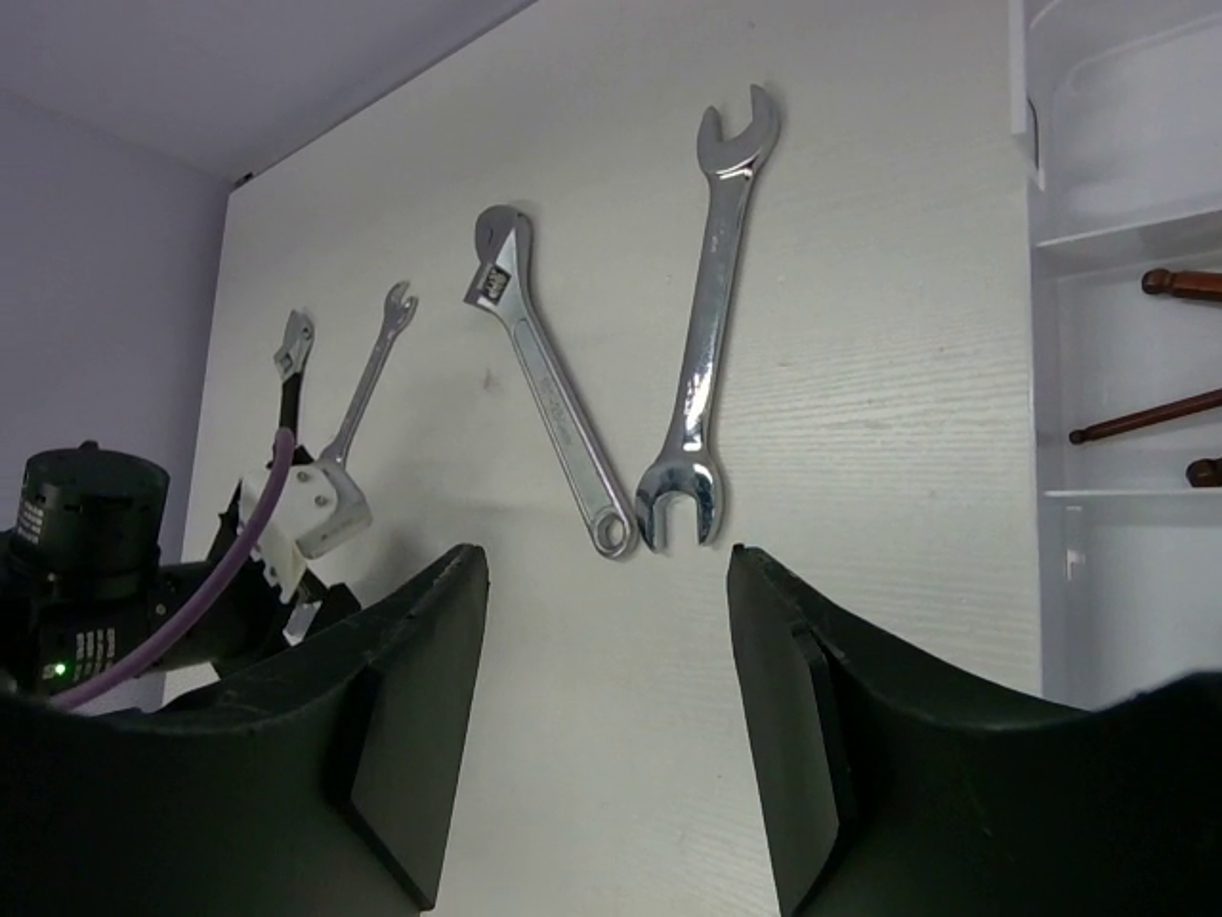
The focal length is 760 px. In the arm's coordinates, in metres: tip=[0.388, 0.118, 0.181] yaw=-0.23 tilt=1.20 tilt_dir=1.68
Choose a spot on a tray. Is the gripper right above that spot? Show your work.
Tray: at (1129, 241)
Where the gripper would land: (922, 587)
Gap right in the picture ≈ 0.082 m
Gap up in the picture ≈ 0.103 m
Picture right, in the arm's axes = (cos(yaw), sin(yaw)) = (cos(-0.23), sin(-0.23)) = (0.974, -0.228)
Picture up, in the arm's axes = (-sin(yaw), cos(yaw)) = (0.228, 0.974)
Move = gap right * picture right + gap up * picture up = 0.082 * (0.974, -0.228) + 0.103 * (0.228, 0.974) = (0.103, 0.082) m
New position = tip + move = (0.388, 0.118) + (0.103, 0.082) = (0.491, 0.200) m
Distance to move = sqrt(0.103^2 + 0.082^2) = 0.132 m
Lined up (within 0.02 m)? 0.132 >= 0.02, so no
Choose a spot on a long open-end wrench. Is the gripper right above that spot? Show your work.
Long open-end wrench: at (701, 325)
Where the gripper would land: (922, 587)
Gap right in the picture ≈ -0.090 m
Gap up in the picture ≈ 0.127 m
Picture right, in the arm's axes = (cos(yaw), sin(yaw)) = (cos(-0.23), sin(-0.23)) = (0.974, -0.228)
Picture up, in the arm's axes = (-sin(yaw), cos(yaw)) = (0.228, 0.974)
Move = gap right * picture right + gap up * picture up = -0.090 * (0.974, -0.228) + 0.127 * (0.228, 0.974) = (-0.059, 0.144) m
New position = tip + move = (0.388, 0.118) + (-0.059, 0.144) = (0.329, 0.262) m
Distance to move = sqrt((-0.059)^2 + 0.144^2) = 0.156 m
Lined up (within 0.02 m)? 0.156 >= 0.02, so no
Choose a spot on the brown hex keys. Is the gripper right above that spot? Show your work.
Brown hex keys: at (1148, 413)
Where the gripper would land: (922, 587)
Gap right in the picture ≈ 0.078 m
Gap up in the picture ≈ 0.051 m
Picture right, in the arm's axes = (cos(yaw), sin(yaw)) = (cos(-0.23), sin(-0.23)) = (0.974, -0.228)
Picture up, in the arm's axes = (-sin(yaw), cos(yaw)) = (0.228, 0.974)
Move = gap right * picture right + gap up * picture up = 0.078 * (0.974, -0.228) + 0.051 * (0.228, 0.974) = (0.088, 0.032) m
New position = tip + move = (0.388, 0.118) + (0.088, 0.032) = (0.476, 0.150) m
Distance to move = sqrt(0.088^2 + 0.032^2) = 0.094 m
Lined up (within 0.02 m)? 0.094 >= 0.02, so no
